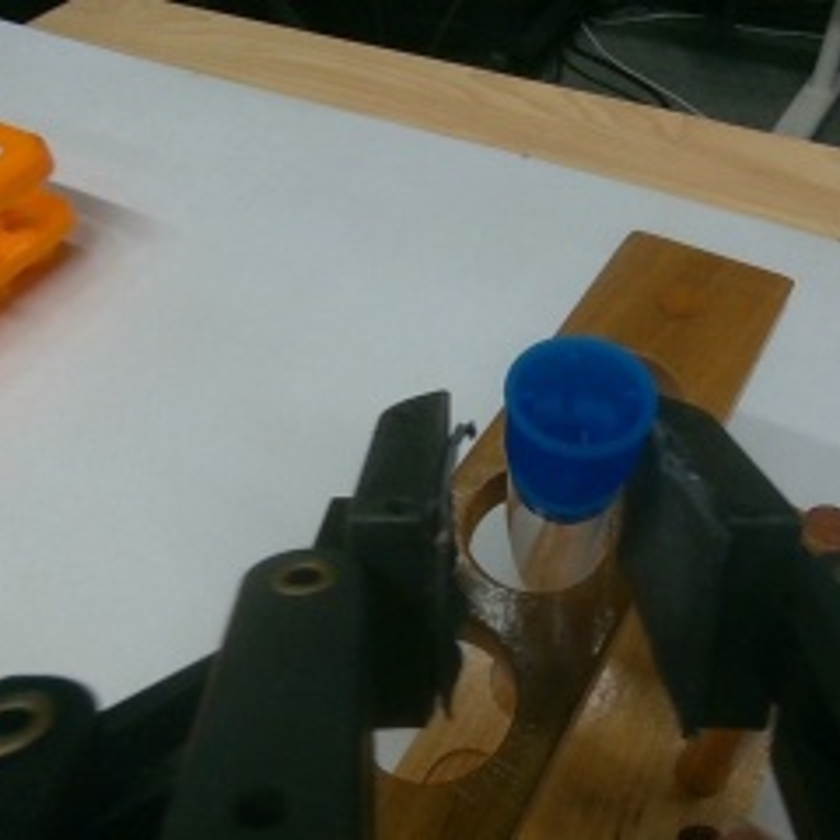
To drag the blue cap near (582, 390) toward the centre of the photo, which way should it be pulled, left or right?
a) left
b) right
a
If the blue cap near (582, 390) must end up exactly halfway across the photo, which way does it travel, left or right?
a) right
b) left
b
